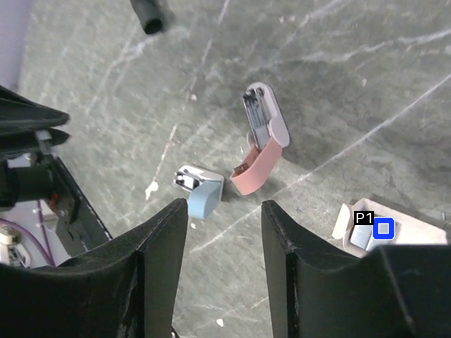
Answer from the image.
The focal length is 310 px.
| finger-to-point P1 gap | 13 cm |
